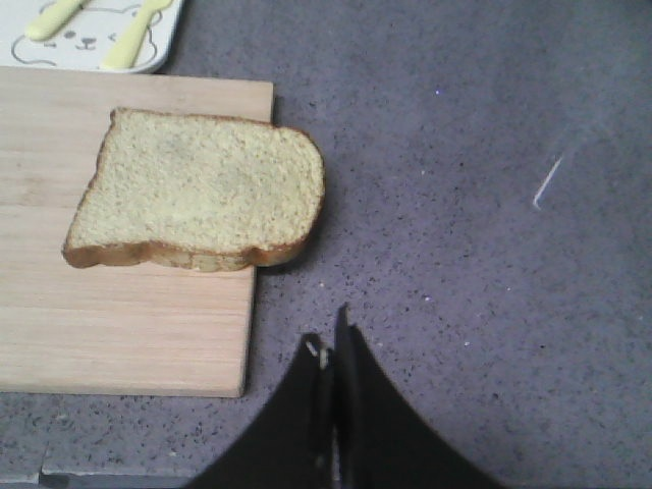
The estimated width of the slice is 5.5in.
